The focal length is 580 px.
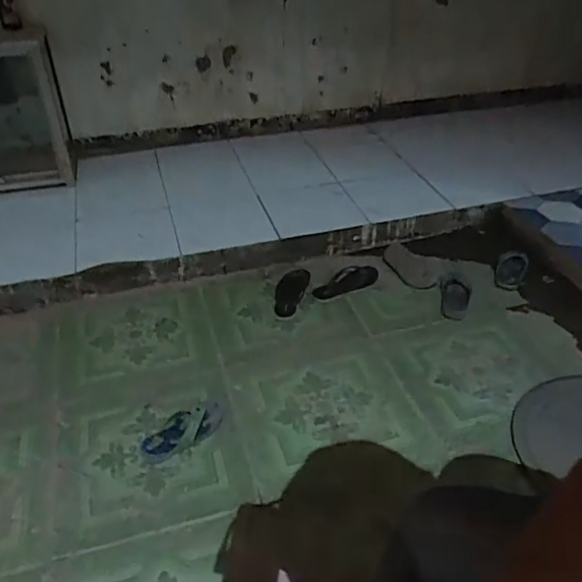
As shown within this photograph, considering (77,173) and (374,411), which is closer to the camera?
(374,411)

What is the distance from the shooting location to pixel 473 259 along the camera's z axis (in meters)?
1.707

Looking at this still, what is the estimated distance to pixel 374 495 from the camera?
1129mm

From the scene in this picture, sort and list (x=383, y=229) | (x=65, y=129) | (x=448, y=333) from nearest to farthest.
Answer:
(x=448, y=333) < (x=383, y=229) < (x=65, y=129)

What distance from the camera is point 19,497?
1149 millimetres

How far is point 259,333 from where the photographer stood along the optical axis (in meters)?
1.500

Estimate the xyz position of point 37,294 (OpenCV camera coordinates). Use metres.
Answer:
(-0.695, 0.010, 1.585)

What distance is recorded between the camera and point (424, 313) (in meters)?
1.537

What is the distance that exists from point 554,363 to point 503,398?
17.1 centimetres

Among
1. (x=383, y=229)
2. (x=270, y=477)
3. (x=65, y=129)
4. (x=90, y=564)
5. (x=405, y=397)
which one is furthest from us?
(x=65, y=129)

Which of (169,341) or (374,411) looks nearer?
(374,411)

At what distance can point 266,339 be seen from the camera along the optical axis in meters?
1.480

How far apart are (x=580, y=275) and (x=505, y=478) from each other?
66.6 centimetres

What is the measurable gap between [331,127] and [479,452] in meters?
1.362

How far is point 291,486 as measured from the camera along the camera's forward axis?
3.798ft

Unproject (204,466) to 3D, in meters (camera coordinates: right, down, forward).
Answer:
(-0.178, 0.358, 1.182)

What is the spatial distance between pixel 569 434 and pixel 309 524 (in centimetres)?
60.9

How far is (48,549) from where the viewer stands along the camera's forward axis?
105.2 centimetres

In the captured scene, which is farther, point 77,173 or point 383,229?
point 77,173

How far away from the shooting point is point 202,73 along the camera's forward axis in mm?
2057

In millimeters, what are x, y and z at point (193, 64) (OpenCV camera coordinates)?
(-337, -784, 2004)

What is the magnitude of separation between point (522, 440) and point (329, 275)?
805 millimetres

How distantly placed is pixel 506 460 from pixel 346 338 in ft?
1.568
